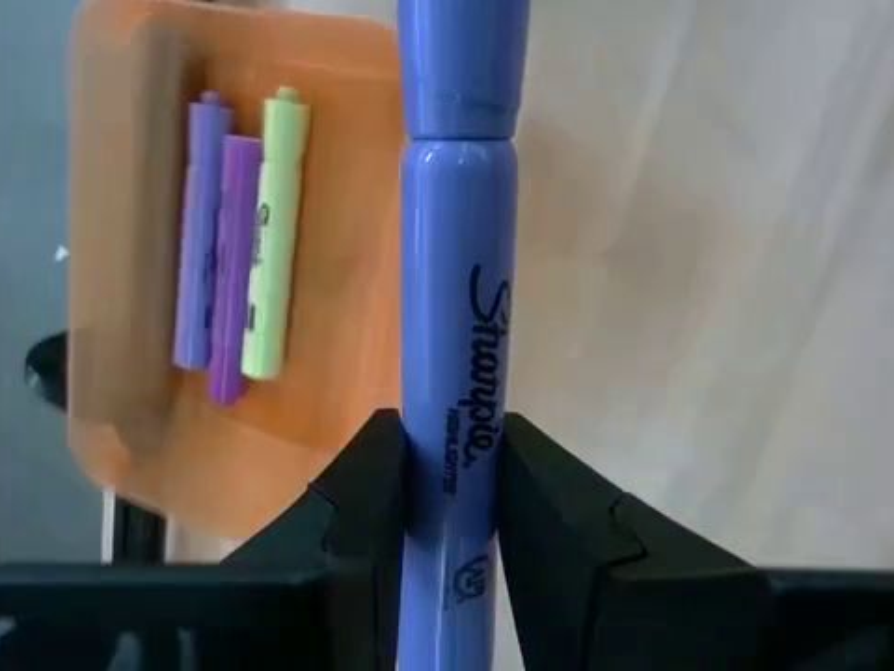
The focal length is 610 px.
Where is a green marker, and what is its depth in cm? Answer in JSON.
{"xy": [284, 118], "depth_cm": 23.2}
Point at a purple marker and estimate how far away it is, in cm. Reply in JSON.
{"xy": [462, 36], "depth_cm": 7.6}
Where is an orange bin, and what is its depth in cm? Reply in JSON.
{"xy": [215, 465], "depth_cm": 26.9}
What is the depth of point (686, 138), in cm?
20.1
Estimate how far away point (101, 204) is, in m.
0.23
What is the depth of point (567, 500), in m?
0.07
